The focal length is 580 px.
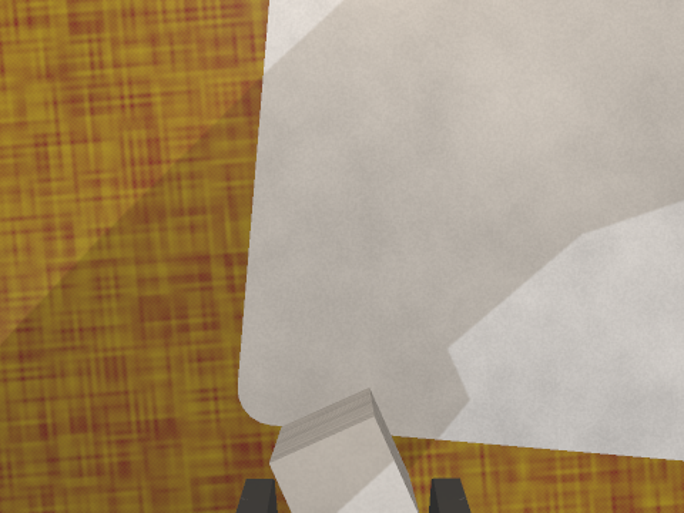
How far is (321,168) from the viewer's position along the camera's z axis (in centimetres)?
16.9

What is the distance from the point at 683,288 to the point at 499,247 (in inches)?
2.16

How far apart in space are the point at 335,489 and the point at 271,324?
0.164 feet

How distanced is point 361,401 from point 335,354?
0.055 ft

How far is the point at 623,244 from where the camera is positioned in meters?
0.169

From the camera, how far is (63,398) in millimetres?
172

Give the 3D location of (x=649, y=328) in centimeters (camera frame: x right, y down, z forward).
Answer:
(9.0, 2.1, 16.9)

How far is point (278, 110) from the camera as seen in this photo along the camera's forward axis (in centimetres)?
16.8

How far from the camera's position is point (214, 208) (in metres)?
0.171

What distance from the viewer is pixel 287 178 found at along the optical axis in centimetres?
16.9

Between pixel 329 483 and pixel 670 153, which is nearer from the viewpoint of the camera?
pixel 329 483

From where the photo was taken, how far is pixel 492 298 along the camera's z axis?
0.556 feet

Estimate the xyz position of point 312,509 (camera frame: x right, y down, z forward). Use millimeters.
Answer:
(-7, 62, 143)

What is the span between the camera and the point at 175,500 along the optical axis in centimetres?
17.3

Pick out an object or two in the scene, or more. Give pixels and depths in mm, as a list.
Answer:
- cube (342, 462): 142 mm

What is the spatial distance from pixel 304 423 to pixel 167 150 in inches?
3.47
